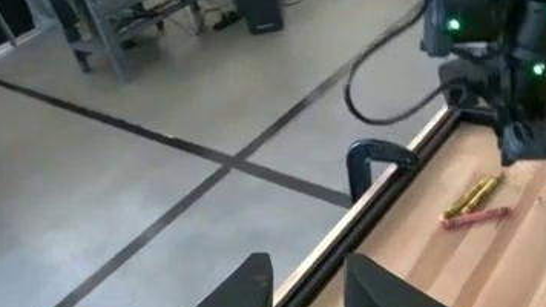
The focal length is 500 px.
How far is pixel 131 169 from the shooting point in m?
2.54

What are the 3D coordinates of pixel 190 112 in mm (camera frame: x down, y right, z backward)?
(-232, -481, -2927)

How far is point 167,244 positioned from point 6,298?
681mm

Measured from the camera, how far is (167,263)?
189.3 centimetres

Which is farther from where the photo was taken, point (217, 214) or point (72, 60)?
point (72, 60)

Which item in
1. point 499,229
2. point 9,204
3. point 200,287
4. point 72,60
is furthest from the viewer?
point 72,60

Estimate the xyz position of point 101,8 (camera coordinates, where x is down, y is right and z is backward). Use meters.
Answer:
(-0.954, -1.136, -3.350)

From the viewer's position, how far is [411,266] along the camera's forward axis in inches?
20.90

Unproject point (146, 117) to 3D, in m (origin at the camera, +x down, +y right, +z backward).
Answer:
(-0.212, -0.766, -3.015)

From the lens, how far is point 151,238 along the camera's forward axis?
6.705ft

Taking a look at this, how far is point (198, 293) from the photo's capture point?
1.72 m

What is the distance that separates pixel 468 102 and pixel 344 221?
0.637 ft

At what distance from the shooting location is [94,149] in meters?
2.82

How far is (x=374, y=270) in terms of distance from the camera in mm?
93

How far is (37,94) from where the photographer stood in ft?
12.31

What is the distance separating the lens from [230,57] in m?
3.48

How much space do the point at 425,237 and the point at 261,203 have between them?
5.059 feet

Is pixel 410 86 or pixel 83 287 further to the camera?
pixel 410 86

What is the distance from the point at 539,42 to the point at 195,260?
5.256 ft

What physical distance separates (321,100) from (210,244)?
1133 millimetres

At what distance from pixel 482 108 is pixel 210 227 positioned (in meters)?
1.46

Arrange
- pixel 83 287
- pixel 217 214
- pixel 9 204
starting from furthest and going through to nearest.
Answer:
1. pixel 9 204
2. pixel 217 214
3. pixel 83 287
